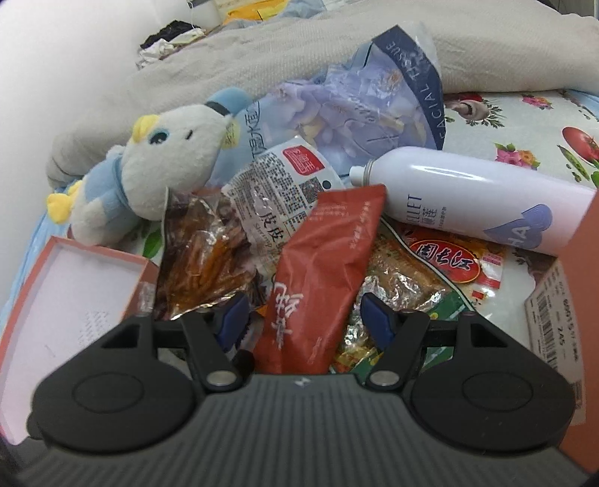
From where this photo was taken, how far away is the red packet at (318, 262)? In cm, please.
15.1 cm

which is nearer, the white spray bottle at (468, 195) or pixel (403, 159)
the white spray bottle at (468, 195)

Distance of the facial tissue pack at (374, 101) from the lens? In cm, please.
20.5 cm

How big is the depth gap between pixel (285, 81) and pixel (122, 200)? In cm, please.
5.3 cm

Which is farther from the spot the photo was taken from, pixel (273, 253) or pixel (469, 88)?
pixel (469, 88)

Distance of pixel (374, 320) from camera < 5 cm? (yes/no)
no

